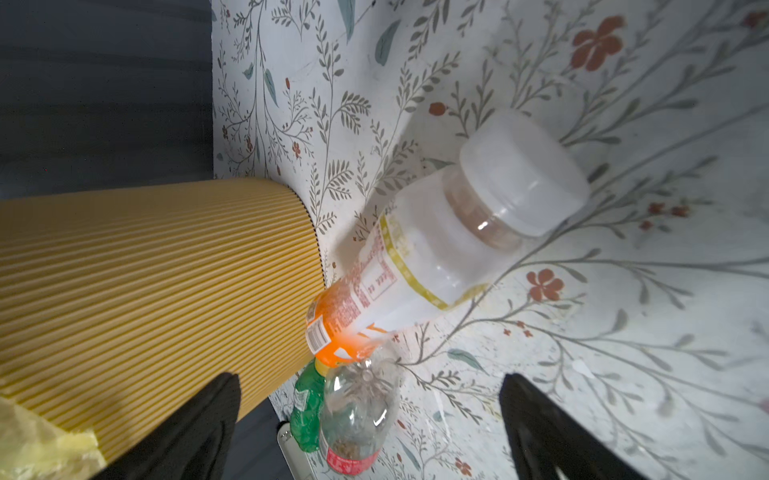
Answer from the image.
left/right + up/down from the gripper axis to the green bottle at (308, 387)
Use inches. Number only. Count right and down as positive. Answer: (-2.6, 7.4)
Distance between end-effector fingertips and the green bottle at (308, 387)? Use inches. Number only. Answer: 9.5
